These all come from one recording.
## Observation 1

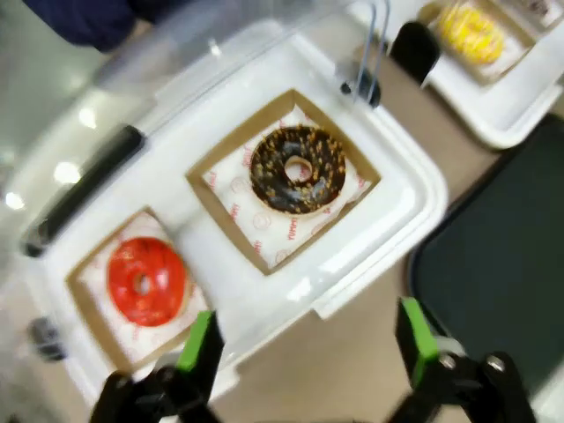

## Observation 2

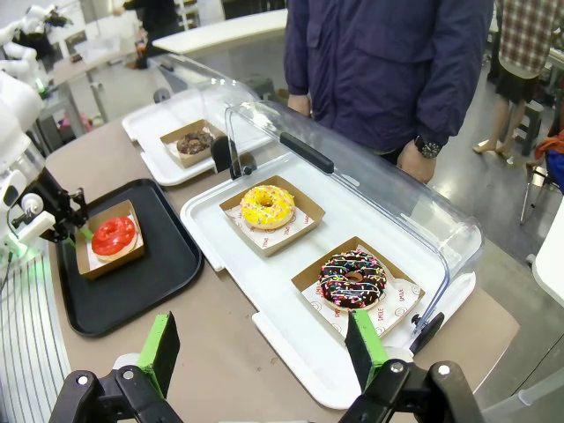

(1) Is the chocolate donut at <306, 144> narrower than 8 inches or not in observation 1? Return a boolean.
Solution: true
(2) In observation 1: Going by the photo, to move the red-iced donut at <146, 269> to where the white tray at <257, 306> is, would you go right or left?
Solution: right
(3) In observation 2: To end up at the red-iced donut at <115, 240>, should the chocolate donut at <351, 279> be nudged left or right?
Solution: left
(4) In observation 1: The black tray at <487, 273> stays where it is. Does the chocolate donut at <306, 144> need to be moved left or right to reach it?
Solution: right
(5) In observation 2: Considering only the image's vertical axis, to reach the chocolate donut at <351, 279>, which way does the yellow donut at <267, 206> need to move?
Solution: down
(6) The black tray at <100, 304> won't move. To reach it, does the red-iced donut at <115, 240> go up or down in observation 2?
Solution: down
